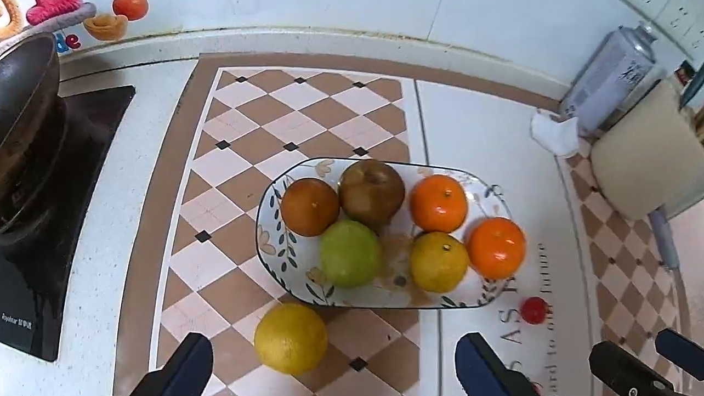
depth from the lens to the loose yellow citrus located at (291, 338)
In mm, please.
256mm
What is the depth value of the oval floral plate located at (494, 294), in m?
0.312m
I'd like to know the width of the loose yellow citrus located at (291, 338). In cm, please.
6.1cm
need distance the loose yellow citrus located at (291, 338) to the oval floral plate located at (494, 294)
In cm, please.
20.6cm
